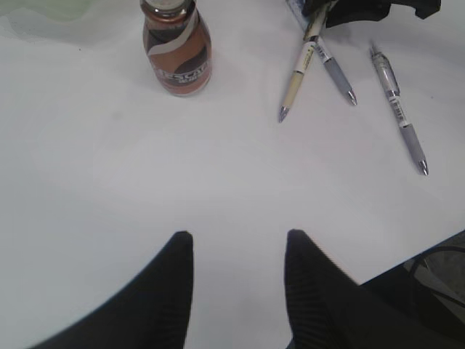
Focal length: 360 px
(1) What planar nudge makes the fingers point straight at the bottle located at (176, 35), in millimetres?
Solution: 45 millimeters to the left, then 65 millimeters up
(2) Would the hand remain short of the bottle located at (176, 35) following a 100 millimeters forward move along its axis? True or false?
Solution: true
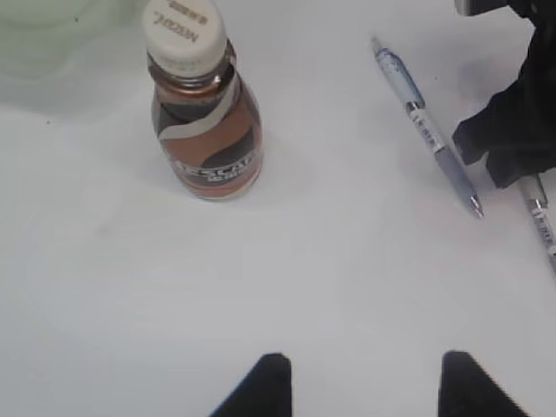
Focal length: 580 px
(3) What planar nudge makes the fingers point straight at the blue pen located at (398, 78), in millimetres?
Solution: 26 millimeters to the right, then 33 millimeters up
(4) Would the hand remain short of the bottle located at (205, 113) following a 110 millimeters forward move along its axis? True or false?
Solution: true
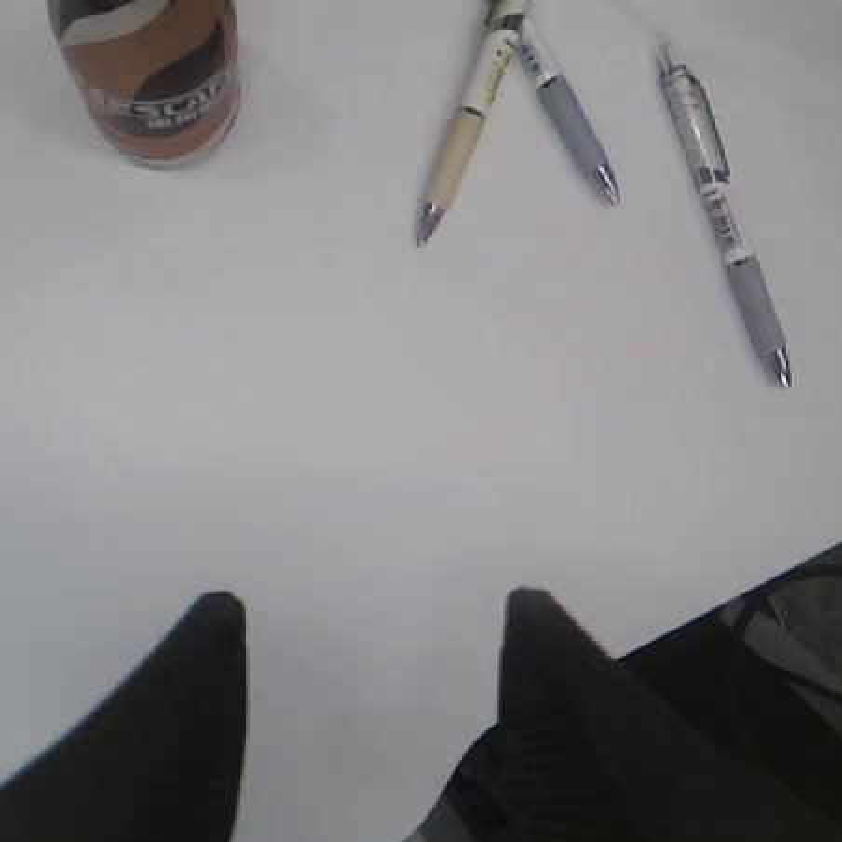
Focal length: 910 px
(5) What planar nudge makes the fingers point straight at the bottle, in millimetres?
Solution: 65 millimeters to the left, then 72 millimeters up
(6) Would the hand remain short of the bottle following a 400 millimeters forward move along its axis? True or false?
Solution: false
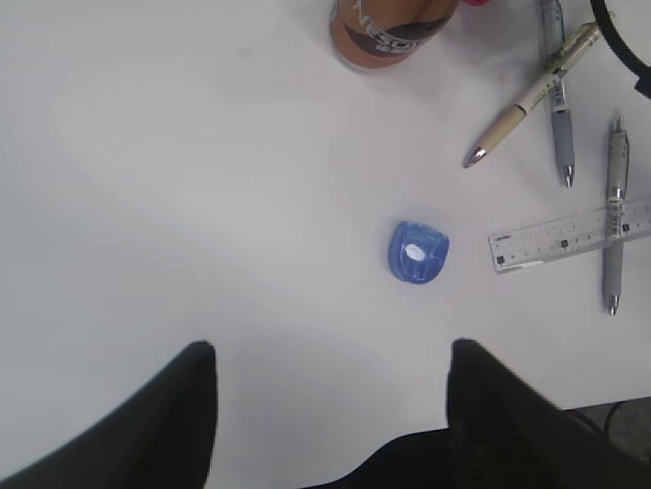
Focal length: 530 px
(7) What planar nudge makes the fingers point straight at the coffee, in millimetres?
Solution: 24 millimeters to the right, then 74 millimeters up
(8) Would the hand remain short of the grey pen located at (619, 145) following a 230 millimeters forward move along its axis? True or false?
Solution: true
